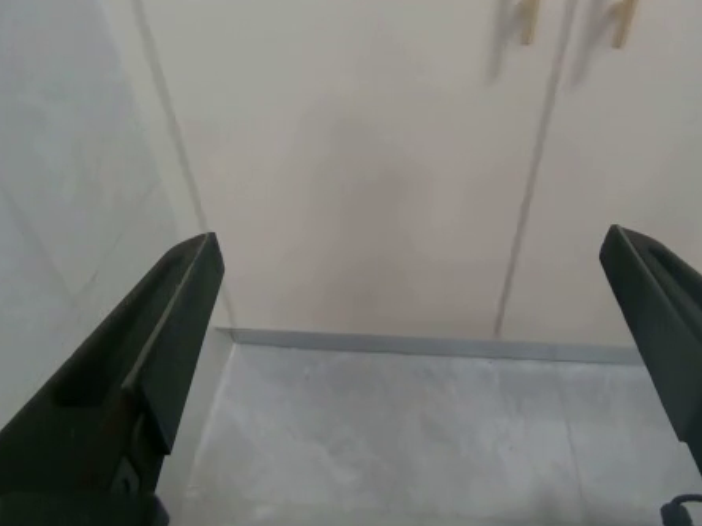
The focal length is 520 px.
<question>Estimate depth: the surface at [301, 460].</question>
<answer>29.5in</answer>
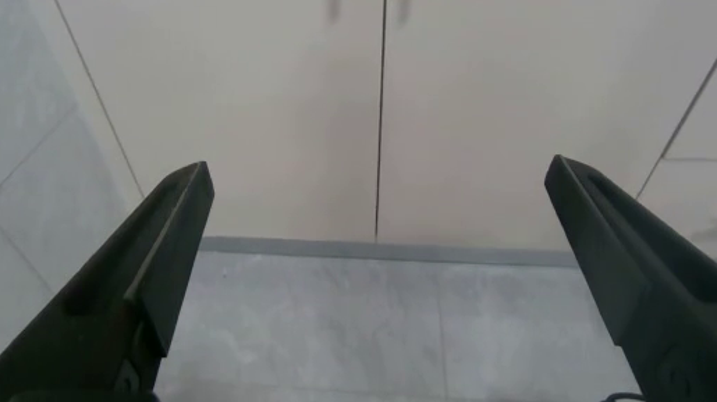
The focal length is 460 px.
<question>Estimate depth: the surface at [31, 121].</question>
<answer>21.3in</answer>
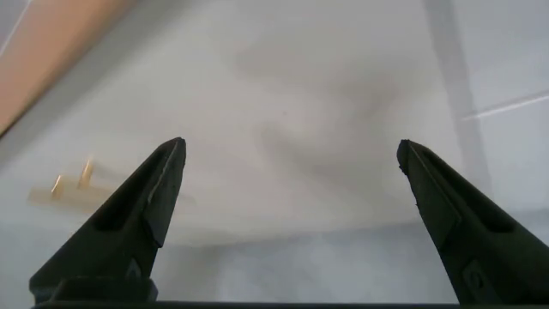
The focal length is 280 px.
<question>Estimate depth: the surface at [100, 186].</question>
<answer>14.8in</answer>
